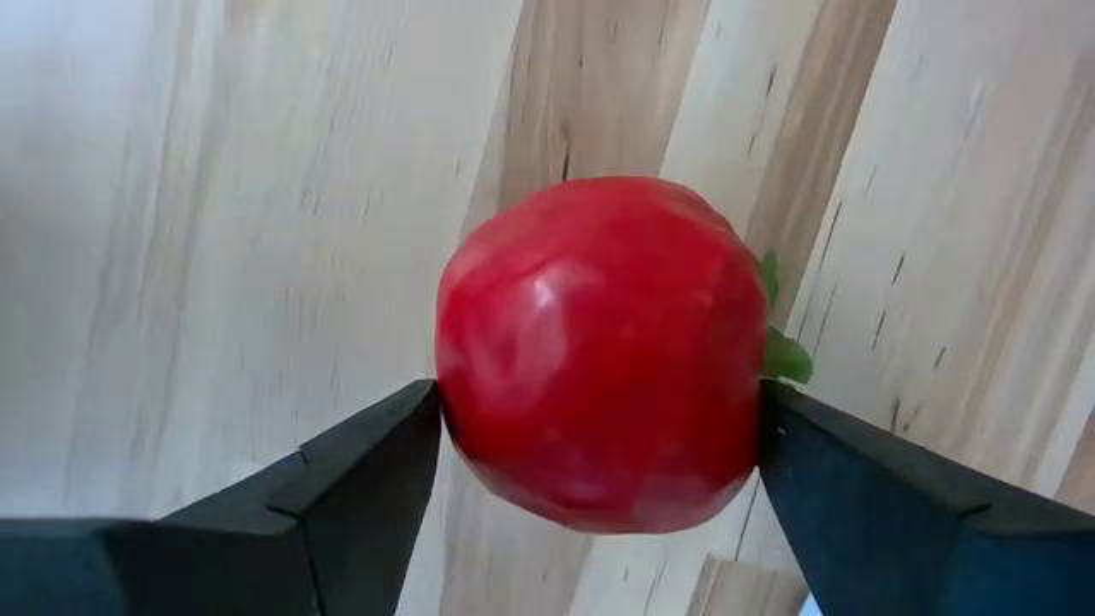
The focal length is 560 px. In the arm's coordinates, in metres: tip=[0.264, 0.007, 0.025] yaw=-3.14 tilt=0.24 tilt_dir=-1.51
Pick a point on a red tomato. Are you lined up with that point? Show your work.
Red tomato: at (597, 343)
Where the gripper would land: (602, 409)
Error right in the picture ~ -0.003 m
Error up in the picture ~ 0.017 m
Picture right, in the arm's axes = (cos(yaw), sin(yaw)) = (cos(-3.14), sin(-3.14)) = (-1.000, -0.002)
Picture up, in the arm's axes = (-sin(yaw), cos(yaw)) = (0.002, -1.000)
Move = error right * picture right + error up * picture up = -0.003 * (-1.000, -0.002) + 0.017 * (0.002, -1.000) = (0.003, -0.017) m
Target = tip + move = (0.264, 0.007) + (0.003, -0.017) = (0.267, -0.010) m
Distance to move = sqrt(0.003**2 + (-0.017)**2) = 0.017 m
Lined up (within 0.02 m)? 0.017 < 0.02, so yes
